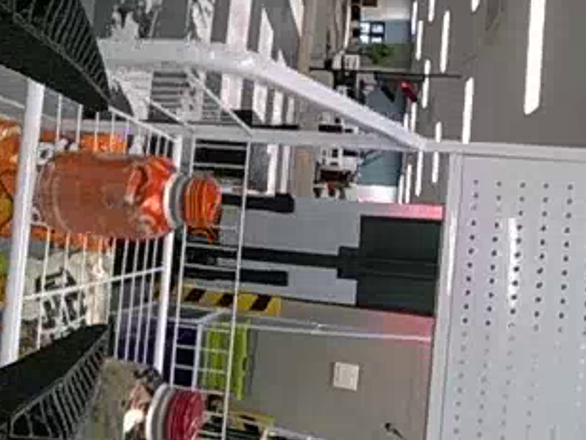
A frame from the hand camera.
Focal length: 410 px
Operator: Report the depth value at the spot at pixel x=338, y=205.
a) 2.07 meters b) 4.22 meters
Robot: a
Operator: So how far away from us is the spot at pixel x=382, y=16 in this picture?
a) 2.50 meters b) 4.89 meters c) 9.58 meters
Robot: c
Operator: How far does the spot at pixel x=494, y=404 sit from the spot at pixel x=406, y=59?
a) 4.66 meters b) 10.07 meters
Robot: b
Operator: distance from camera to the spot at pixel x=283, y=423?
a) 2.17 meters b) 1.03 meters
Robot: a
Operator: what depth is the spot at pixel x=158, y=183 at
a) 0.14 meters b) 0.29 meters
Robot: b
